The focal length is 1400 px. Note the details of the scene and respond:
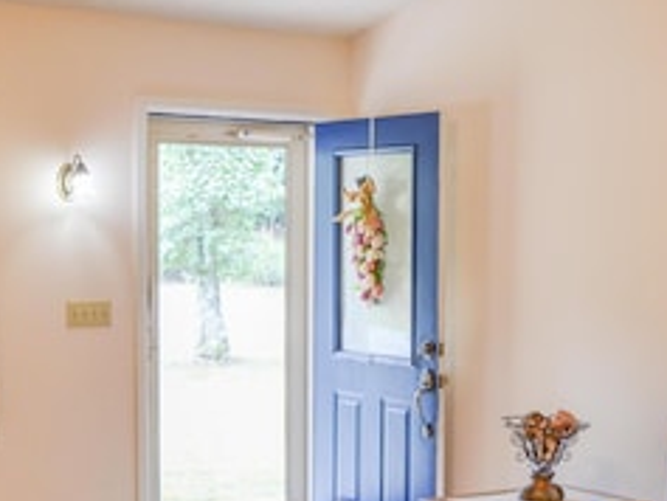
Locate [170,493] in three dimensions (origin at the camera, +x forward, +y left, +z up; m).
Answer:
(6.49, 0.76, -1.14)

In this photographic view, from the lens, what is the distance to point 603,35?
5.30 meters

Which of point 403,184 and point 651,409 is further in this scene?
point 403,184

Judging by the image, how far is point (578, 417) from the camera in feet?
17.6

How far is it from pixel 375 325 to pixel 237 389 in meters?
0.81

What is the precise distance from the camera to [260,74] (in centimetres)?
648

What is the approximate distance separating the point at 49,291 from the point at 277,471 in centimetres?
150

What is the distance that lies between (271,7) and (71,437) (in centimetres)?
206

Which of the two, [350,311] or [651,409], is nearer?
[651,409]

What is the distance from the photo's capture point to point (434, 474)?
19.3ft

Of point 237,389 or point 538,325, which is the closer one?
point 538,325

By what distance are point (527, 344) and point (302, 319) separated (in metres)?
1.45

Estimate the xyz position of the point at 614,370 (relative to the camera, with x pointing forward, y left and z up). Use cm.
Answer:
(520, -106, -45)

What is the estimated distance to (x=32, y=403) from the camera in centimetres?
594

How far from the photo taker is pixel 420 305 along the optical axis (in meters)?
5.98

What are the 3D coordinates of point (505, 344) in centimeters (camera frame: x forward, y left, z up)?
(575, -71, -39)

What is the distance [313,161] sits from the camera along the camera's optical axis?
6.66m

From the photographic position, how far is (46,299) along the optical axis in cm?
597

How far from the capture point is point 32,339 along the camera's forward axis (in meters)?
5.93

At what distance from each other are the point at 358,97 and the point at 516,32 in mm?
1145

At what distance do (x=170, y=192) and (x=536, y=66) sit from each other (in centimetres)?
181
